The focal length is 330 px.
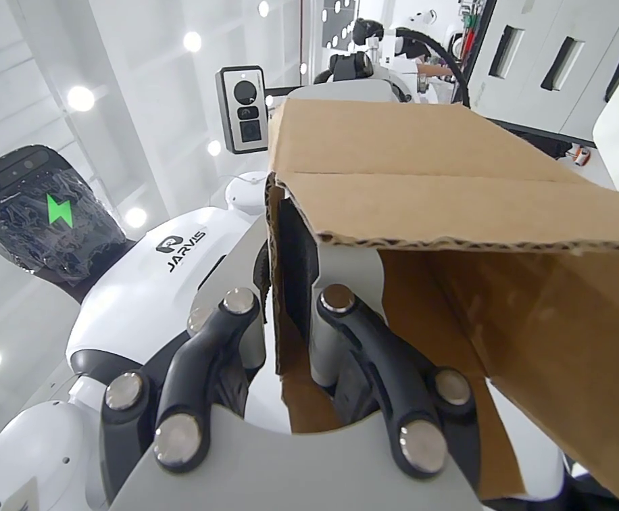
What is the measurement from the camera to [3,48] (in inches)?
100.46

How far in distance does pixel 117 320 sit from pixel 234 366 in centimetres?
37.5

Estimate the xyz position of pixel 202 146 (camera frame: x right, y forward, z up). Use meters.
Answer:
(-1.566, 4.503, 1.539)

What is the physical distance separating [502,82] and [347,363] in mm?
997

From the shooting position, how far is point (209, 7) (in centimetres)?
392.9

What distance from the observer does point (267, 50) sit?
203.32 inches

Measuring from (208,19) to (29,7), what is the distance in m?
2.042

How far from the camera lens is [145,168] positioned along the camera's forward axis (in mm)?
3861

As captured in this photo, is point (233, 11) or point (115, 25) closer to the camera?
point (115, 25)

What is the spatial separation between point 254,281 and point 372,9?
7.023 m

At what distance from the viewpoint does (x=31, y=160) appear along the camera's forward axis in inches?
18.20

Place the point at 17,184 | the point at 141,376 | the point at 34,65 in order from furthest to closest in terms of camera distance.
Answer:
the point at 34,65, the point at 17,184, the point at 141,376

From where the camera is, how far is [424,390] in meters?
0.068

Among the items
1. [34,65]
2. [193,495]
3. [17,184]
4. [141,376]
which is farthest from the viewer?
[34,65]

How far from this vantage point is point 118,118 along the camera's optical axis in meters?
3.516

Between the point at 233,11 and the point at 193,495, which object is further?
the point at 233,11

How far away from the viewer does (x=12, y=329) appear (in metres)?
3.328

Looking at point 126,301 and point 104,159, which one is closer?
point 126,301

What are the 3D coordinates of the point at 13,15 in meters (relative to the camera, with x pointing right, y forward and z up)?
(-2.672, 2.518, 2.138)

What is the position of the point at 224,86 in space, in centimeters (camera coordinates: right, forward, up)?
(-6.8, 23.8, 13.0)

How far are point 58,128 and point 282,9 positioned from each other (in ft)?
13.682

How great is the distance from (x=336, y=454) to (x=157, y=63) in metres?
4.561

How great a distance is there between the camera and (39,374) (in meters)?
3.701
